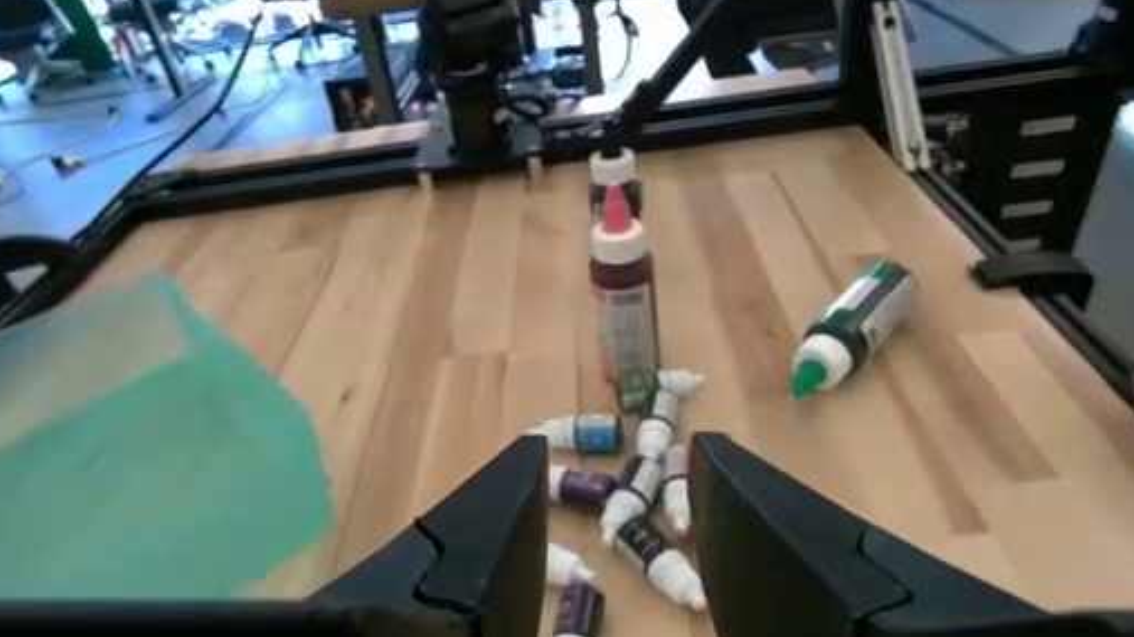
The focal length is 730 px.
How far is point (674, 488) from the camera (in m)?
0.335
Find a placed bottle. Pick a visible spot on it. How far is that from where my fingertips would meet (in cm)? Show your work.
Where the fingertips would meet: pixel (624, 470), depth ≈ 11.0 cm
Placed bottle: pixel (868, 311), depth ≈ 39.4 cm
Ahead = object depth - fingertip depth = 39.4 - 11.0 = 28.4 cm
Right of the fingertips ≈ 16.0 cm
Down from the fingertips ≈ -3.7 cm
Distance = √(ahead² + right² + down²) = √(28.4² + 16.0² + (-3.7)²) = 32.8 cm
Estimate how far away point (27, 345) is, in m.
0.460
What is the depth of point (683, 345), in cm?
44.7
